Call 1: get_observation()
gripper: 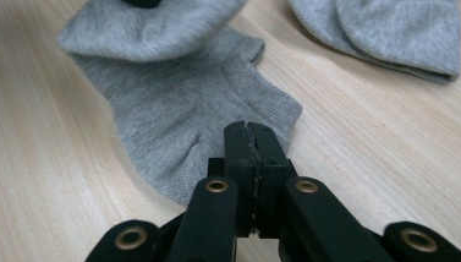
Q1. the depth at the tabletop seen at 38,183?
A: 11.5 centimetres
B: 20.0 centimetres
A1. A

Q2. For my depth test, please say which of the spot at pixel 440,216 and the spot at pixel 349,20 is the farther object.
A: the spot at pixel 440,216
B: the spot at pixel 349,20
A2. B

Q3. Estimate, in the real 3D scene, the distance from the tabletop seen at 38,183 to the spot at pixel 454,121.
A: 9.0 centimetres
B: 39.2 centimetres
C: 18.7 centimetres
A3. C

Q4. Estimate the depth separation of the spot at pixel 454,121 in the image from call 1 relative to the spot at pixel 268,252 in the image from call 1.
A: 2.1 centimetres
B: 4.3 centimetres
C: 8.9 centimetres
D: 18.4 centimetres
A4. A

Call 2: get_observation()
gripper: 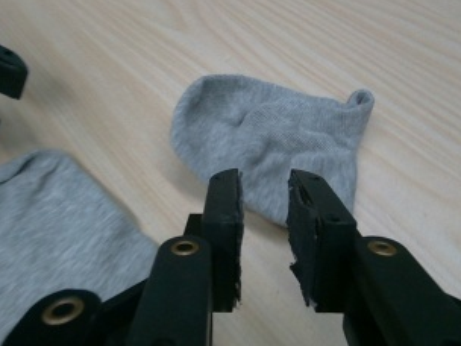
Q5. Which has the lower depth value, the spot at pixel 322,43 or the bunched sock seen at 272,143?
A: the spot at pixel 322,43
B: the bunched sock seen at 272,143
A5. B

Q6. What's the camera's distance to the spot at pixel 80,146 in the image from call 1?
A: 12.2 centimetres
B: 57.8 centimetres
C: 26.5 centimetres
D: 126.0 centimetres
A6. A

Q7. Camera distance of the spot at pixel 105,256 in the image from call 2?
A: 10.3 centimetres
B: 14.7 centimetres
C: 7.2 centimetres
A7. B

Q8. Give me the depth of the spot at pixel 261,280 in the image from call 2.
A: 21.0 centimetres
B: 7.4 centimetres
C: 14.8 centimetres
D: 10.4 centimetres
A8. C

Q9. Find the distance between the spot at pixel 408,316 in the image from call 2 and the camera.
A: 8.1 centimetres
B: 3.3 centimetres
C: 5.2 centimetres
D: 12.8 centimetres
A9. C

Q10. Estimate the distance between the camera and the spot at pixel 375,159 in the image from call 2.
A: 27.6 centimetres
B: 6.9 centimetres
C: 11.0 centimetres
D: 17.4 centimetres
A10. D

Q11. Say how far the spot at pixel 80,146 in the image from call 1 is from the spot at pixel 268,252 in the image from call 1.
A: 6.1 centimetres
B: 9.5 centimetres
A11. B

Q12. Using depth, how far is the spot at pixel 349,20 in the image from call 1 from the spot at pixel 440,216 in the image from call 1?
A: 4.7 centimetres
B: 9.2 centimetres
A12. B

